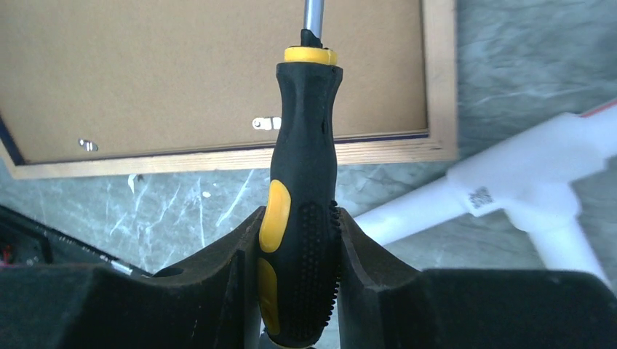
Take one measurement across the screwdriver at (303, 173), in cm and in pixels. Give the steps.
Actual span ≈ 2.3 cm
Opposite edges: (270, 172), (336, 175)
Apparent span = sqrt((336 - 270)^2 + (175 - 172)^2) = 66 px
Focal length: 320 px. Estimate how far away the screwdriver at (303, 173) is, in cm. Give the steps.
Depth = focal length * actual span / apparent span = 320 * 2.3 / 66 = 11.2 cm
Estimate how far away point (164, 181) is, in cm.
29.4
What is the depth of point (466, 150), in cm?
19.7
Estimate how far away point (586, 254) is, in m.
0.173
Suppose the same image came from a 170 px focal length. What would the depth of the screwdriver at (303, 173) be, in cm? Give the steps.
Depth = focal length * actual span / apparent span = 170 * 2.3 / 66 = 5.9 cm
